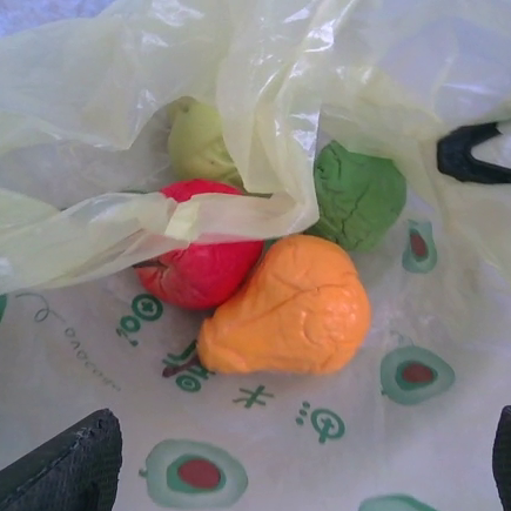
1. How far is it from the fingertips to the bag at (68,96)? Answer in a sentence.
The distance from the fingertips to the bag is 0.157 metres.
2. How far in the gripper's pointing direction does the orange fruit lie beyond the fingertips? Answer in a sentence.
Depth-wise, along the approach, the orange fruit lies in front of the fingers by 0.115 metres.
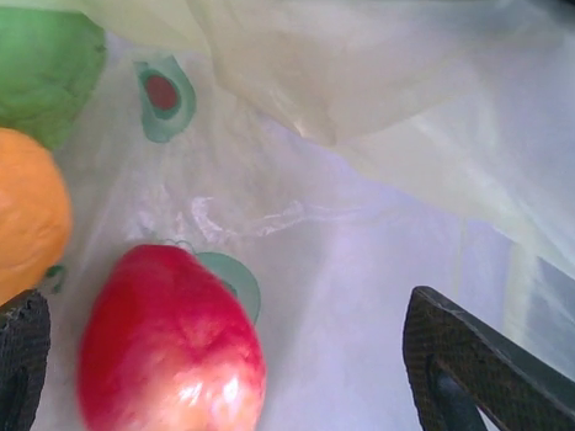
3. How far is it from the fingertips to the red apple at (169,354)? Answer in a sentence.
The distance from the fingertips to the red apple at (169,354) is 0.053 metres.
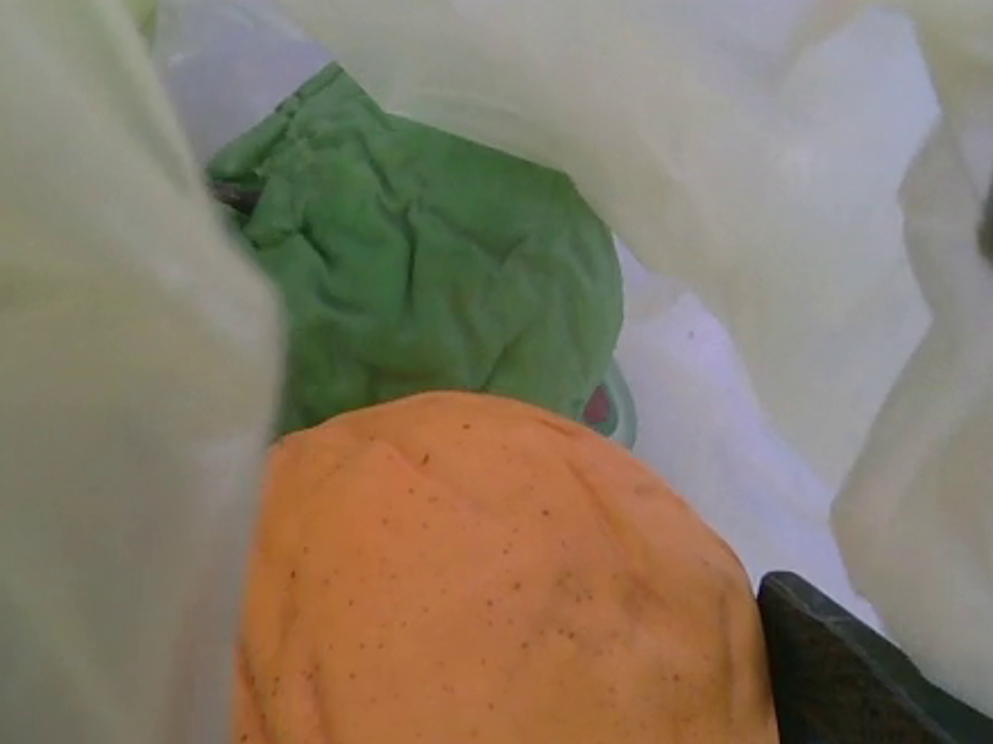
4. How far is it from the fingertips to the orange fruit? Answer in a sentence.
The distance from the fingertips to the orange fruit is 0.015 metres.
